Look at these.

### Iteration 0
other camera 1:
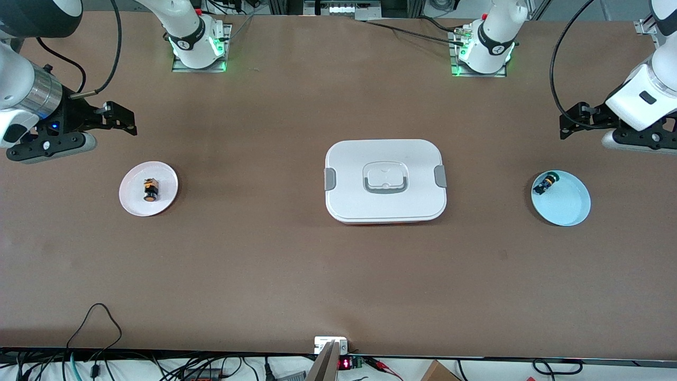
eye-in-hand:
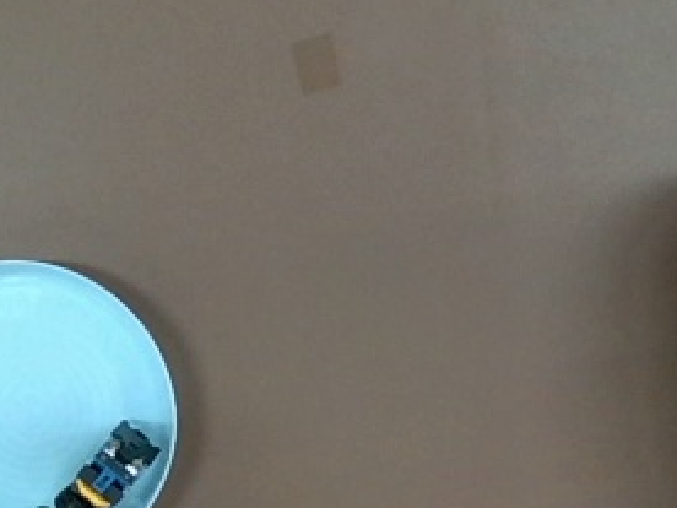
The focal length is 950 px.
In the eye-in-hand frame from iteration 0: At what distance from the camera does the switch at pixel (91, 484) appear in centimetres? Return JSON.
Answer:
{"estimate_cm": 53.0}
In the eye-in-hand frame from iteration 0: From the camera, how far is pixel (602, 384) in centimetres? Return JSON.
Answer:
{"estimate_cm": 55.4}

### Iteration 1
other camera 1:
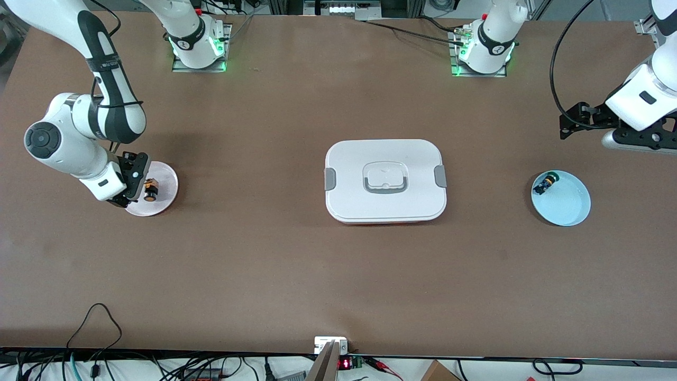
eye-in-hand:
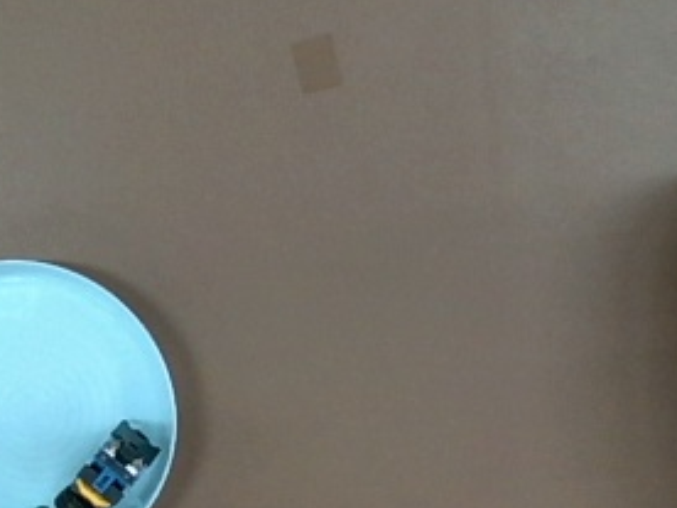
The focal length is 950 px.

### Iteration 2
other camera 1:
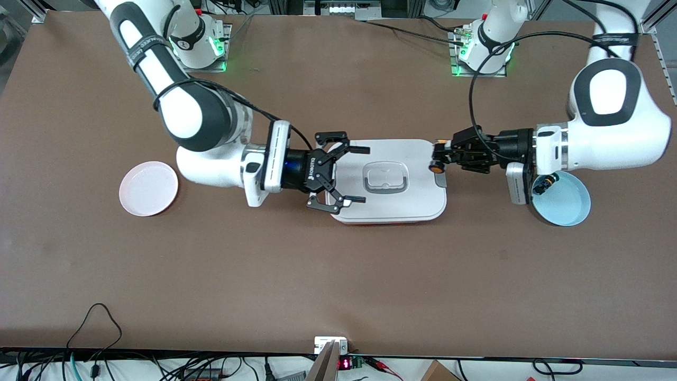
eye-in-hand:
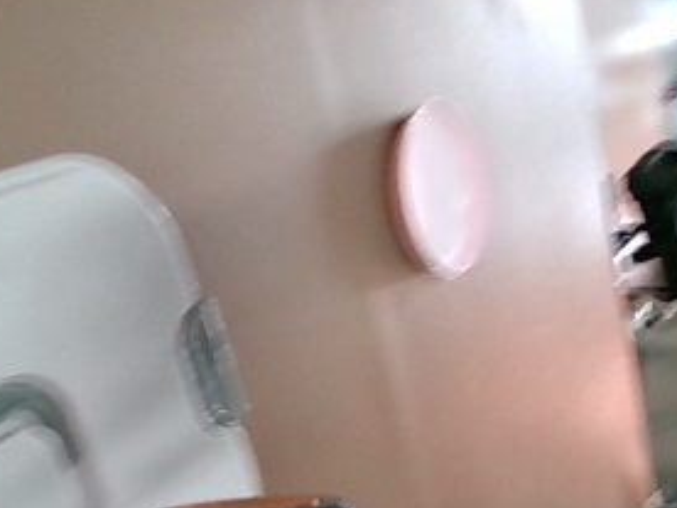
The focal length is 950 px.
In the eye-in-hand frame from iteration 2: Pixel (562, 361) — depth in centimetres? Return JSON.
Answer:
{"estimate_cm": 137.8}
